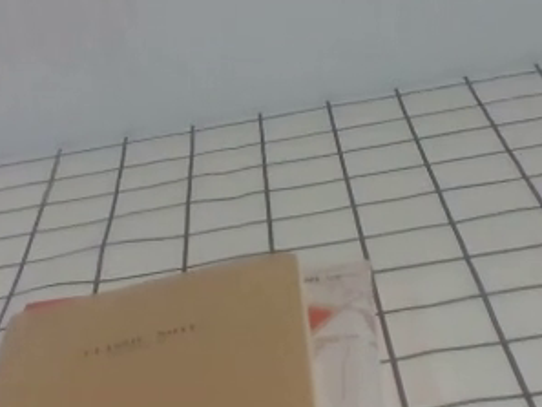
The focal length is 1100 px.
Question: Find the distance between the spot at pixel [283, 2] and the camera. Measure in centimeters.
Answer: 73.9 cm

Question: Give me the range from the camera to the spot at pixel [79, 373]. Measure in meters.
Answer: 0.462 m

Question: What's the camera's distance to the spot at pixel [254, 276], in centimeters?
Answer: 50.4 cm

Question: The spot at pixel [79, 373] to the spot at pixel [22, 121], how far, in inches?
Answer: 13.8 in

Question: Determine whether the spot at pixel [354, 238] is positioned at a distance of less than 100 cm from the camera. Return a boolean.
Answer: True

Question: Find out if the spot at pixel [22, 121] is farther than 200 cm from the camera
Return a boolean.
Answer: False

